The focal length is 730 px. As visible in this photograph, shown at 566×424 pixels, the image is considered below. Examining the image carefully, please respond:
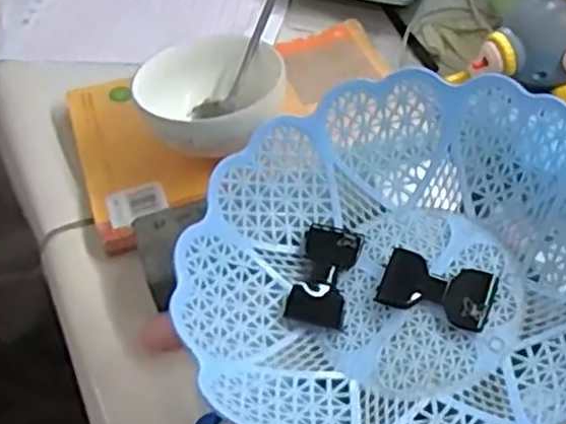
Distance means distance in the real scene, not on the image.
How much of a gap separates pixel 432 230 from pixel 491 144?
0.214ft

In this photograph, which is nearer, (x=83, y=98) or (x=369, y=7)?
(x=83, y=98)

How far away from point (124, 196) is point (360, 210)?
17.6 cm

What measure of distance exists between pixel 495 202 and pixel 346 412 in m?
0.159

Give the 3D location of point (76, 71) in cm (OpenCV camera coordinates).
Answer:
(-16.7, -11.5, 61.5)

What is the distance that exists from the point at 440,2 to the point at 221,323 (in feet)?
1.359

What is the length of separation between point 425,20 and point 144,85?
274 millimetres

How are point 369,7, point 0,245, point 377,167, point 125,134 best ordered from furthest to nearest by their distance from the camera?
point 0,245
point 369,7
point 125,134
point 377,167

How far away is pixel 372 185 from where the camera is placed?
0.472 m

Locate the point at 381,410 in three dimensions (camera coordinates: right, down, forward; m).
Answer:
(0.053, 0.106, 0.389)

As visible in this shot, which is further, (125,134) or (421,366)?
(125,134)

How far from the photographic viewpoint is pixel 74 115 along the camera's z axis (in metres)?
0.595

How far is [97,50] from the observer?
2.248 feet

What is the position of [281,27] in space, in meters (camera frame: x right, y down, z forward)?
(-0.001, -0.171, 0.675)

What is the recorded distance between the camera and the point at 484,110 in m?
0.441

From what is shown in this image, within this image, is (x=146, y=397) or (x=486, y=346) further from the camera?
(x=146, y=397)

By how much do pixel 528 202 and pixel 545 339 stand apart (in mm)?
88

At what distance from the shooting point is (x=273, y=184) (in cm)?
46.2

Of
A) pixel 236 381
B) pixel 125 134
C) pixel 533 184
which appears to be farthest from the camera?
pixel 125 134

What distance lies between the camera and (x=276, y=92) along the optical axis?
521mm

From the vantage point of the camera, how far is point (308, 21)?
68.9 cm

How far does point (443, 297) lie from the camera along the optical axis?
41.4cm

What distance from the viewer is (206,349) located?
1.299 ft
